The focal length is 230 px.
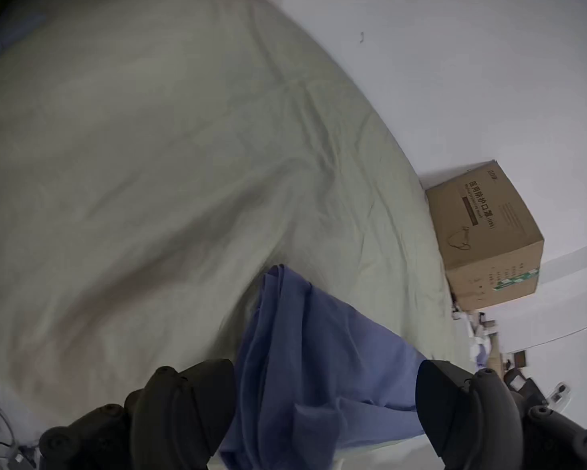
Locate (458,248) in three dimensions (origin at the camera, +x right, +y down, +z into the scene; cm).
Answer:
(74.3, 4.6, 84.5)

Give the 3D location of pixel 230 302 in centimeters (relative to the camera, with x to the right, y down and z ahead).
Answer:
(-4.6, 4.7, 15.5)

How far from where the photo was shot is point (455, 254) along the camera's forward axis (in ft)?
2.77

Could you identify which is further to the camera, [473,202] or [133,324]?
[473,202]

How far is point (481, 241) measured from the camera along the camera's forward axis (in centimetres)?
76.9

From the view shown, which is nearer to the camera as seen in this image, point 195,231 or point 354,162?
point 195,231

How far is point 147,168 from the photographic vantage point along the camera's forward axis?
0.15m

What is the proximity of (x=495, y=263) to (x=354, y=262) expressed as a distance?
872 millimetres

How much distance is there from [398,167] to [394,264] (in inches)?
21.73

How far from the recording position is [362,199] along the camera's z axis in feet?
1.29

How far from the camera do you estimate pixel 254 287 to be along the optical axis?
0.17 metres

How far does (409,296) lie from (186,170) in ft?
1.42

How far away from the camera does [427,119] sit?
0.93 metres

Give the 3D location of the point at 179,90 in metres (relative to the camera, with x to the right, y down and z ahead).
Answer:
(-0.124, -0.153, 0.195)

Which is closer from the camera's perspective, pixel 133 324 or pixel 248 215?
pixel 133 324

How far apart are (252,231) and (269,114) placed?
18.8 cm

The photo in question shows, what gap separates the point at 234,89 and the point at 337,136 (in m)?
0.24

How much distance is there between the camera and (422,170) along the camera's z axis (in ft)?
3.74

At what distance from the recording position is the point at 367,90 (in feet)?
2.99

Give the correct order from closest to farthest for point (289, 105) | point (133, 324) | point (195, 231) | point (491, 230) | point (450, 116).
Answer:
1. point (133, 324)
2. point (195, 231)
3. point (289, 105)
4. point (491, 230)
5. point (450, 116)

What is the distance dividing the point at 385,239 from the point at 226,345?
35.5cm

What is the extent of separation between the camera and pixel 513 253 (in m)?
0.63

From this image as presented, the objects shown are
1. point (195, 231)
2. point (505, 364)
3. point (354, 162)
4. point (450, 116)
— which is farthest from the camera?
point (505, 364)
